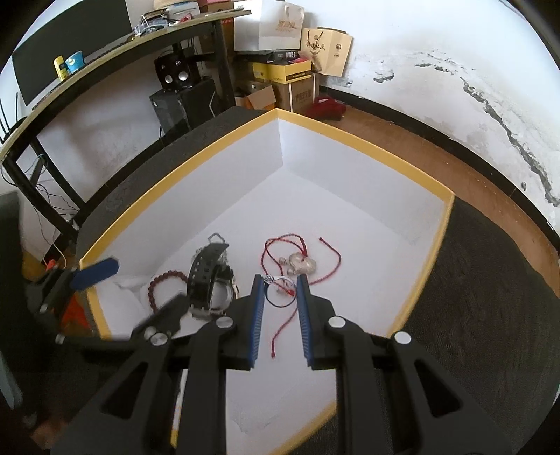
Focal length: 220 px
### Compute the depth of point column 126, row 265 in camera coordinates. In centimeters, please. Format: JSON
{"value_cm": 20.5}

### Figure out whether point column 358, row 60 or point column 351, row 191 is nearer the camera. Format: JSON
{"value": "point column 351, row 191"}

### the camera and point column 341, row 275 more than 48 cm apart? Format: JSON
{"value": false}

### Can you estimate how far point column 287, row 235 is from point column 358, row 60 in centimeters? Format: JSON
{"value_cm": 146.9}

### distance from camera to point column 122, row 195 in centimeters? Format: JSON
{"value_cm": 35.3}

